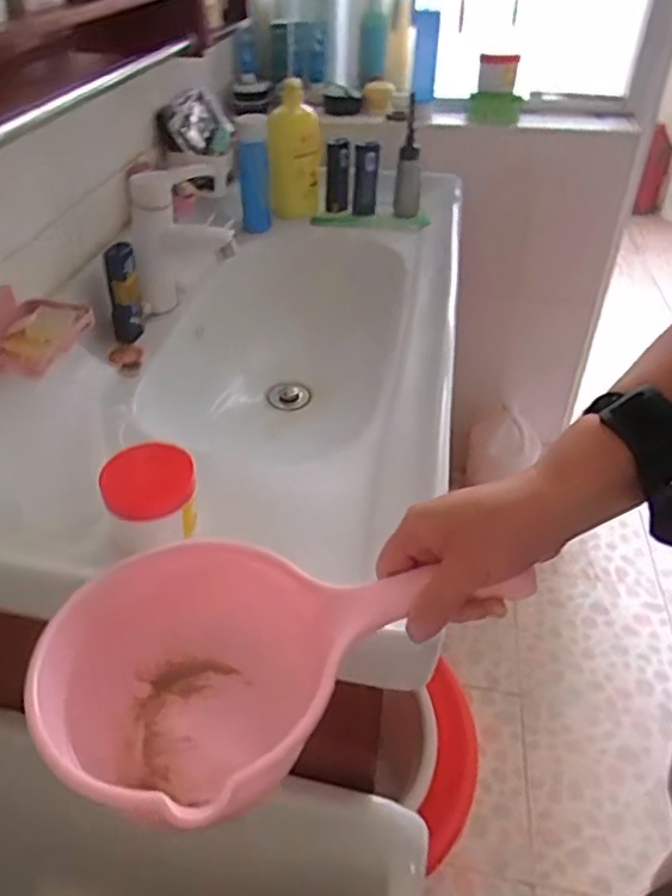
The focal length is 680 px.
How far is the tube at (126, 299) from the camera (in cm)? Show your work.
Endpoints: (116, 242), (132, 344)
Physical size: about 12.7 cm
Apparent size = sqrt((132 - 116)^2 + (344 - 242)^2) = 103 px
Depth = focal length * physical size / apparent size = 680 * 12.7 / 103 = 83.8 cm
